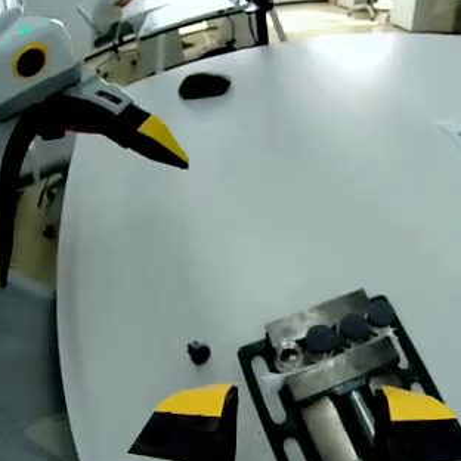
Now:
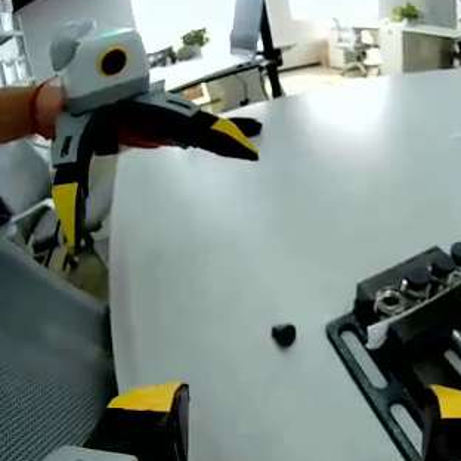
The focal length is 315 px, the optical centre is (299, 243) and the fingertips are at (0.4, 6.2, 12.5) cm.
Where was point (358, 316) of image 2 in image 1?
[267, 350]
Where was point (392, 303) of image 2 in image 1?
[292, 356]
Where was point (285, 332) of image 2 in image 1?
[199, 352]
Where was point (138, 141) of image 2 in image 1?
[78, 129]
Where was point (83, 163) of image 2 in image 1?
[8, 179]
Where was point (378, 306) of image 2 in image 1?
[277, 359]
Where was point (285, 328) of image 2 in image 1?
[200, 348]
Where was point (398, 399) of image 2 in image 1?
[293, 434]
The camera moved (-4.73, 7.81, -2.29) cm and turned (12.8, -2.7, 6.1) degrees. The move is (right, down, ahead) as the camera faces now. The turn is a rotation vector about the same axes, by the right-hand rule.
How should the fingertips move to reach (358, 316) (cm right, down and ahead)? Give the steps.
In image 1: (267, 350)
Lens distortion: small
With the camera's turn undone = (267, 350) rotated by (-12.8, 2.7, -6.1) degrees = (296, 438)
Parallax in y = 438 - 316 = 122 px
Pixels from centre = 438 - 243 = 195 px
Depth = (focal length * move down - pixels from centre * move ahead) / parallax = (315 * 7.81 - 195 * (-2.29)) / 122 = (2460.15 - (-446.55)) / 122 = 2906.7 / 122 = 23.8 cm
Right of the camera ~ 4.6 cm
Down from the camera ~ 5.8 cm
From the fingertips = (right, down, depth) - fingertips = (4.6, 5.8, 23.8) - (0.4, 6.2, 12.5) = (4.2, -0.4, 11.3) cm
Between the fingers? no
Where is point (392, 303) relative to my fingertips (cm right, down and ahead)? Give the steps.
In image 1: (292, 356)
Lens distortion: small
With the camera's turn undone = (292, 356) rotated by (-12.8, 2.7, -6.1) degrees = (324, 443)
Parallax in y = 443 - 303 = 140 px
Pixels from centre = 443 - 243 = 200 px
Depth = (focal length * move down - pixels from centre * move ahead) / parallax = (315 * 7.81 - 200 * (-2.29)) / 140 = (2460.15 - (-458)) / 140 = 2918.15 / 140 = 20.8 cm
Right of the camera ~ 6.4 cm
Down from the camera ~ 4.2 cm
From the fingertips = (right, down, depth) - fingertips = (6.4, 4.2, 20.8) - (0.4, 6.2, 12.5) = (6.0, -2.0, 8.3) cm
Between the fingers? no
